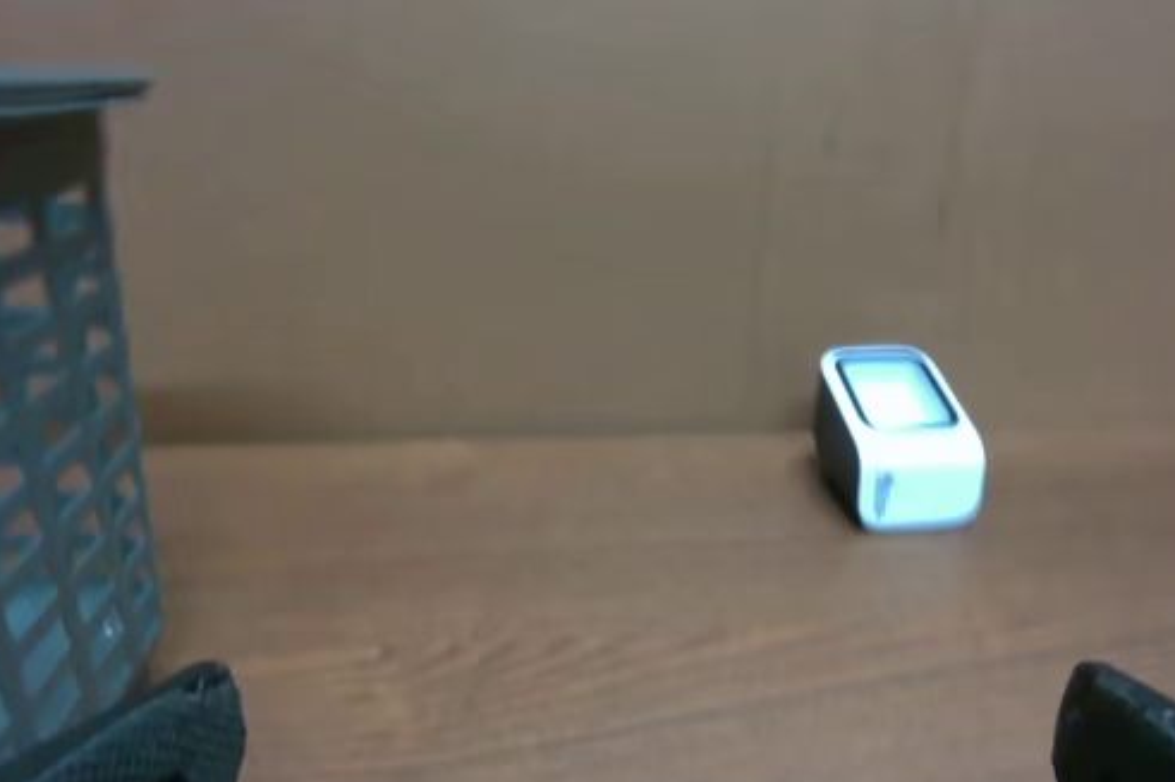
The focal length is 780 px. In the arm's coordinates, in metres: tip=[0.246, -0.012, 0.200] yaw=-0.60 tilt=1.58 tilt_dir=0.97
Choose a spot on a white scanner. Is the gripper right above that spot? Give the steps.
White scanner: at (898, 436)
Spot straight below the gripper: below the picture
Offset right in the picture: about 0.175 m
Offset up in the picture: about 0.385 m
Picture right, in the arm's axes = (cos(yaw), sin(yaw)) = (cos(-0.60), sin(-0.60)) = (0.825, -0.565)
Picture up, in the arm's axes = (-sin(yaw), cos(yaw)) = (0.565, 0.825)
Move = offset right * picture right + offset up * picture up = 0.175 * (0.825, -0.565) + 0.385 * (0.565, 0.825) = (0.362, 0.219) m
Goal = tip + move = (0.246, -0.012) + (0.362, 0.219) = (0.608, 0.207) m
Length of the move = sqrt(0.362^2 + 0.219^2) = 0.423 m
Lined up (within 0.02 m)? 0.423 >= 0.02, so no
